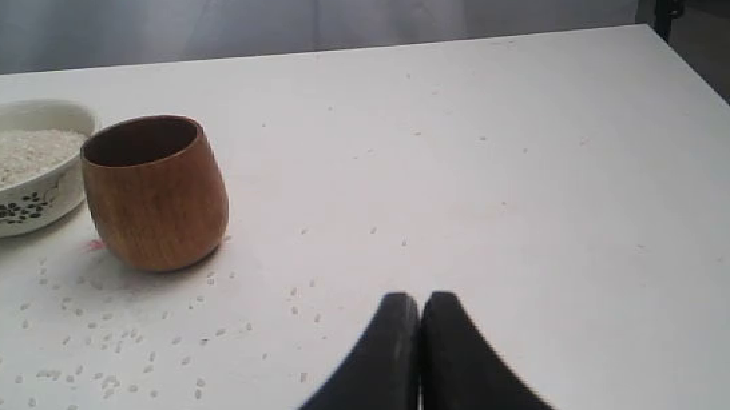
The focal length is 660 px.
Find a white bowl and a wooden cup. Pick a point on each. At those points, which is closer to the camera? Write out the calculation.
White bowl: pixel (30, 162), depth ≈ 43.1 cm
Wooden cup: pixel (154, 192), depth ≈ 34.6 cm
Depths: 34.6 < 43.1
Answer: wooden cup
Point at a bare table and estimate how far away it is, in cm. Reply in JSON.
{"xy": [584, 210], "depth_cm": 43.6}
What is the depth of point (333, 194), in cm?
46.5
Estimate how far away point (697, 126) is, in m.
0.52
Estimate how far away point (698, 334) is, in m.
0.34
